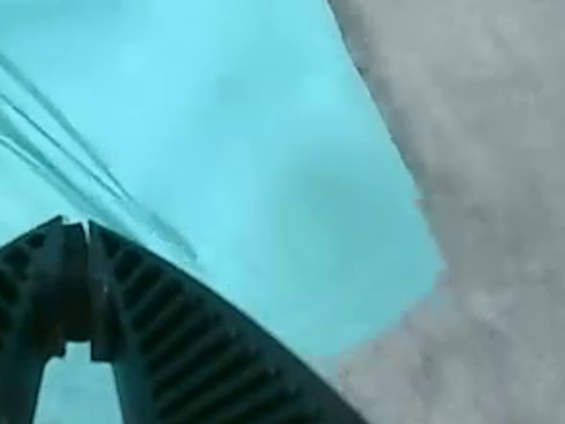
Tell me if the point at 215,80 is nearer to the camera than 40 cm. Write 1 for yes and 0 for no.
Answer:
1
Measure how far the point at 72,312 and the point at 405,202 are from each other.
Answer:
11.4 cm.
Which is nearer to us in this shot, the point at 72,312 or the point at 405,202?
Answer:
The point at 72,312.
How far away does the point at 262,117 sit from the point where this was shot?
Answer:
20.4 cm.
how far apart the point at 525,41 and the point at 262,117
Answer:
6.1 cm.
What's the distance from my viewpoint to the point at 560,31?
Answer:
20.7 cm.
